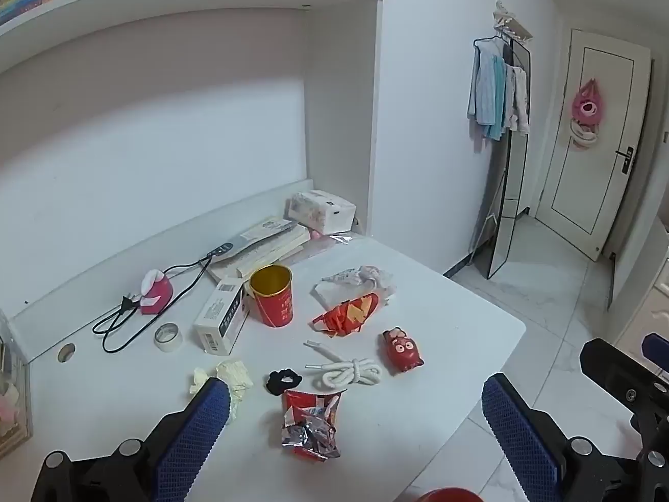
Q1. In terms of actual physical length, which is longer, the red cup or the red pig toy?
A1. red cup

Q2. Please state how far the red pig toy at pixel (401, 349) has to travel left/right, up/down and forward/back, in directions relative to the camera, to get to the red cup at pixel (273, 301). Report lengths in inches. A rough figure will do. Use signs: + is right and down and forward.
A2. [-7, -3, 1]

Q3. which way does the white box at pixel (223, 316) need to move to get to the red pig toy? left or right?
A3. right

